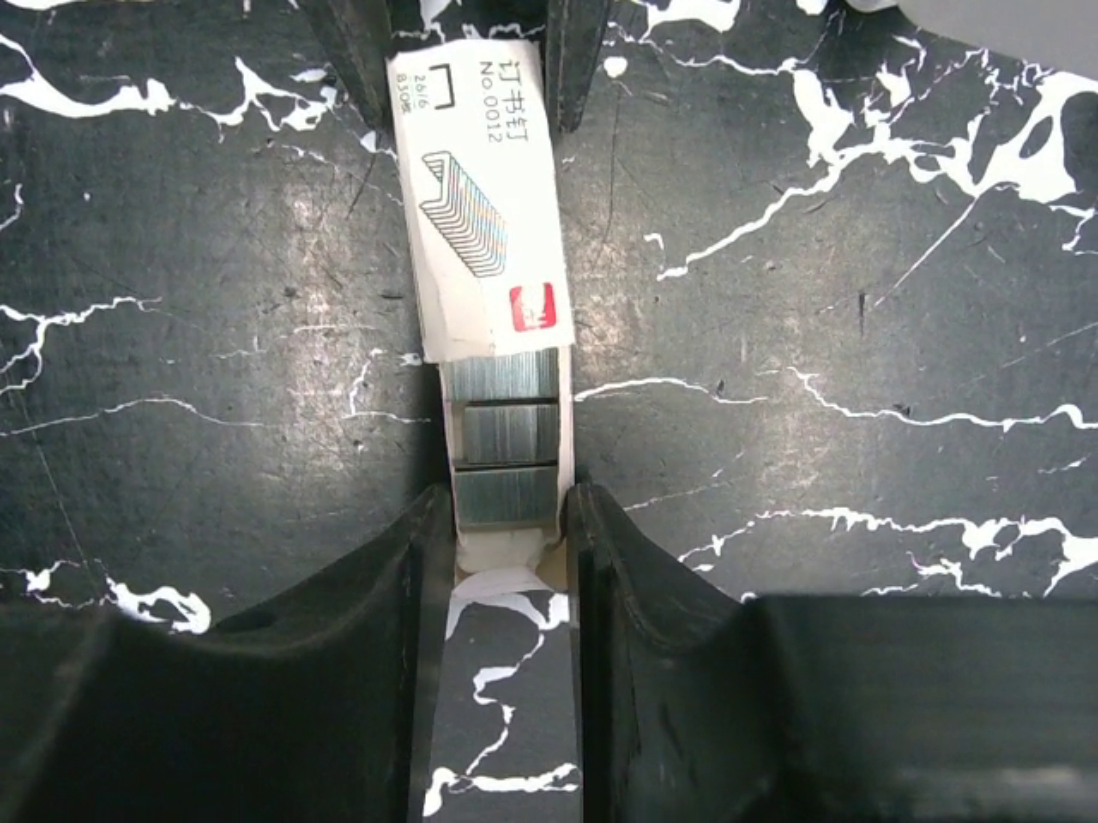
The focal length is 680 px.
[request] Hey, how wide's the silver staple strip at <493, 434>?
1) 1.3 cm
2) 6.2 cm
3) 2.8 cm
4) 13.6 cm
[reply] 1) 1.3 cm
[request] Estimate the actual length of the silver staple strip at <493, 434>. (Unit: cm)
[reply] 2.0 cm.
